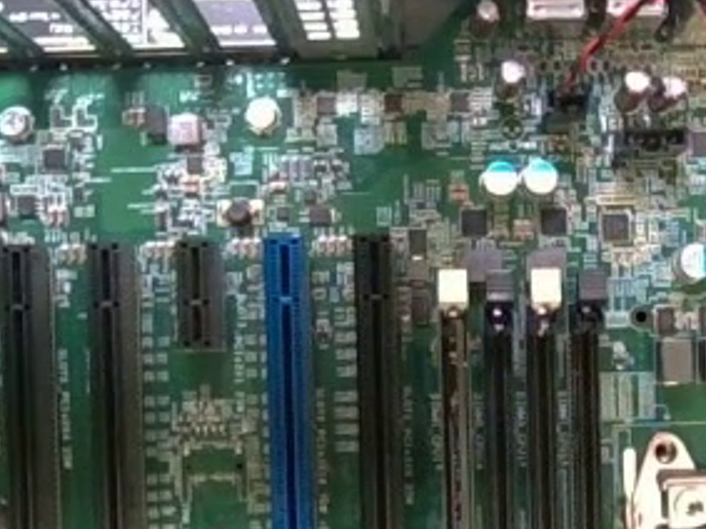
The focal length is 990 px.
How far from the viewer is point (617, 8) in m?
0.22

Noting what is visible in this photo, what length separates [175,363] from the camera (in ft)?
0.78

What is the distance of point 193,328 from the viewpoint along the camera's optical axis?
228 millimetres

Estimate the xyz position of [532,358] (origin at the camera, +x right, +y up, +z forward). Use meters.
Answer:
(0.042, -0.022, 0.225)

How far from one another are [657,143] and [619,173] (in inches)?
0.47

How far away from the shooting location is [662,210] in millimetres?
230

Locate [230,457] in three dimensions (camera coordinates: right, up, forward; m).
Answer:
(-0.029, -0.046, 0.233)

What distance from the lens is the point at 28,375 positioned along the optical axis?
23.3 cm

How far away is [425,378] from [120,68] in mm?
103

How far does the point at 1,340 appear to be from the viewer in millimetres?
234

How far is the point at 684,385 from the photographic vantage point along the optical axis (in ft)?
0.74

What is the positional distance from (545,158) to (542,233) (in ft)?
0.06

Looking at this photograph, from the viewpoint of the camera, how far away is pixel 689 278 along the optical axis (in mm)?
222

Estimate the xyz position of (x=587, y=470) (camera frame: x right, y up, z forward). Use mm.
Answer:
(55, -48, 223)

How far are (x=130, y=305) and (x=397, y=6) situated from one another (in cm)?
9.1

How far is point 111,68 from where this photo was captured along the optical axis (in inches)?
9.62

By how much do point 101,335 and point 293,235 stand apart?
49 mm

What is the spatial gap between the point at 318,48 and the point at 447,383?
83mm
